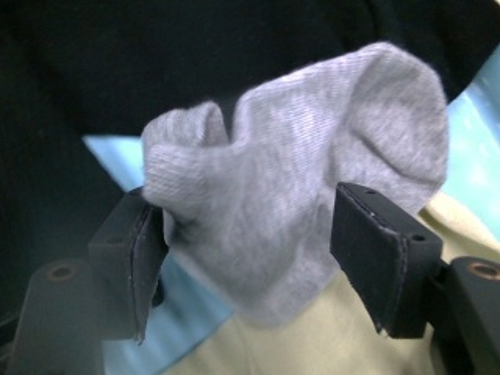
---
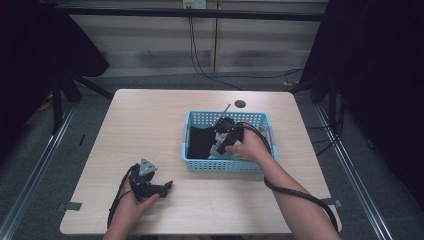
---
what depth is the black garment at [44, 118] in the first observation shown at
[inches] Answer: 4.5 in
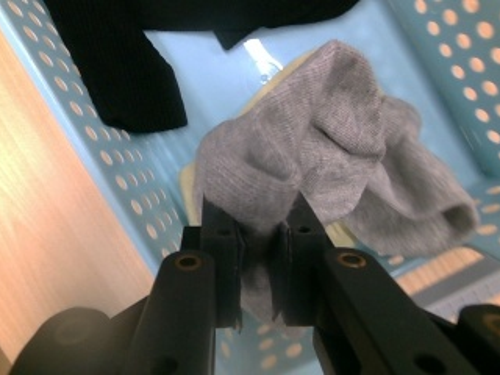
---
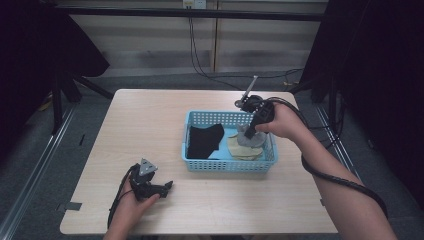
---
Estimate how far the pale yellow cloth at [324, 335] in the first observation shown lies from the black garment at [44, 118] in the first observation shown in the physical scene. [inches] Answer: 5.0 in
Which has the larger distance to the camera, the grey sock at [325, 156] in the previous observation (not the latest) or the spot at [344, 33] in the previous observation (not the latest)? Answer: the spot at [344, 33] in the previous observation (not the latest)
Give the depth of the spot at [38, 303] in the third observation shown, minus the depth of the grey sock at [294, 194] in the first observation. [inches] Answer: 6.3 in
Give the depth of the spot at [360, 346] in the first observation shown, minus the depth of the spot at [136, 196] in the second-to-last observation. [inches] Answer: -2.0 in
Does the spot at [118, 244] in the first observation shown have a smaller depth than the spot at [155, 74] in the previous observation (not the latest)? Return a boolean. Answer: true
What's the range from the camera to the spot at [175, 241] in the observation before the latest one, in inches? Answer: 7.8 in
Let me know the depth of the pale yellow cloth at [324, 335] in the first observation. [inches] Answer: 5.0 in
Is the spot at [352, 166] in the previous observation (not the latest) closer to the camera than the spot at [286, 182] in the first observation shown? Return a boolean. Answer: false
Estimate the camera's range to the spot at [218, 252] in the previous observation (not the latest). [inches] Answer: 3.1 in
